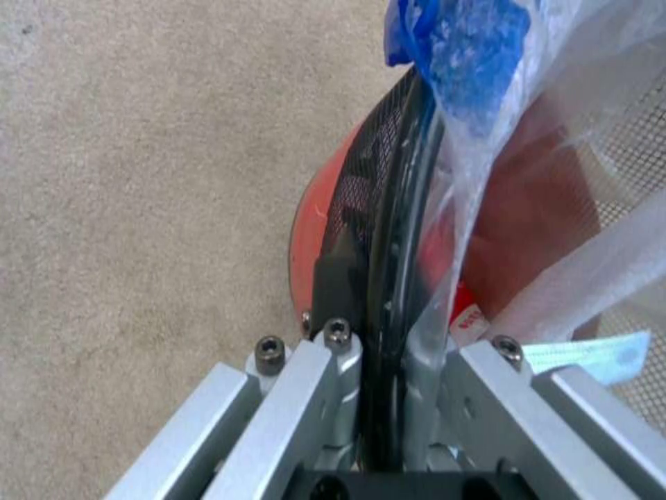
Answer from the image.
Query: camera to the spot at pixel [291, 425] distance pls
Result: I'd say 6.8 cm.
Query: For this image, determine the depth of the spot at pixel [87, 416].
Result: The spot at pixel [87, 416] sits about 31.2 cm away.
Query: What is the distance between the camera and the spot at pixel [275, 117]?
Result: That's 40.7 cm.
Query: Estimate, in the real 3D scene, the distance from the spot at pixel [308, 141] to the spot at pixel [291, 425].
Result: Roughly 37.2 cm.
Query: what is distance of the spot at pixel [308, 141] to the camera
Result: Roughly 41.7 cm.
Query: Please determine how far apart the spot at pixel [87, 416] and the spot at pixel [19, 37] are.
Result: About 28.8 cm, straight-line.
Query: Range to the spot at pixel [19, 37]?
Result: Depth: 33.6 cm.
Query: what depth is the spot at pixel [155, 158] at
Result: It's roughly 35.8 cm from the lens.
